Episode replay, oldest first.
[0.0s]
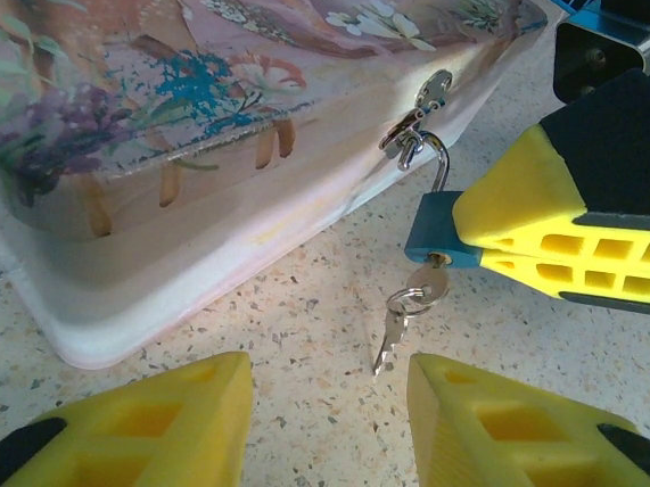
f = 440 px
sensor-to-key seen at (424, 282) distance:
0.143 meters.
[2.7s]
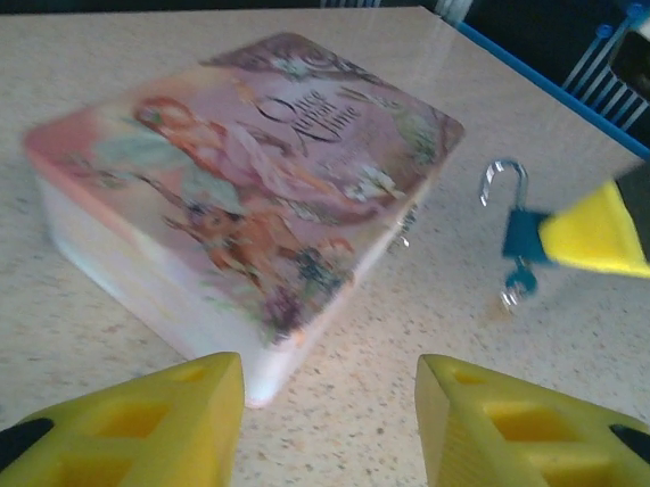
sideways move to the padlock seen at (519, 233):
Right 0.087 meters.
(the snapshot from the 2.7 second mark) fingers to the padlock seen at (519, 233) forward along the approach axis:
0.112 meters.
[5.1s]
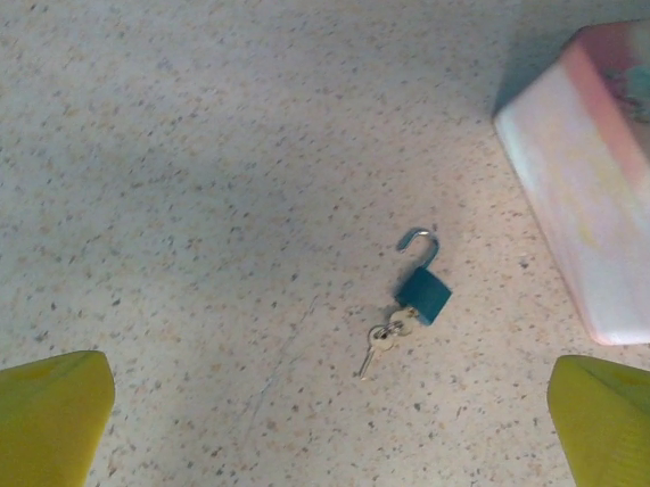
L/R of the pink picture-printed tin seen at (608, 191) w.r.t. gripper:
Right.
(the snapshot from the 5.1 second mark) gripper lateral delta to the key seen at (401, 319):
Right 0.041 meters.
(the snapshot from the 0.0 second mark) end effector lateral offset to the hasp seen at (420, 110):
Right 0.033 meters.
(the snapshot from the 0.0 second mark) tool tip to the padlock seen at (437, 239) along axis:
0.056 meters.
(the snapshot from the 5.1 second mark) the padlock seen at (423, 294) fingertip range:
0.169 meters.
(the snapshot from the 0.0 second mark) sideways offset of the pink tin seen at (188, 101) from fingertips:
Left 0.029 meters.
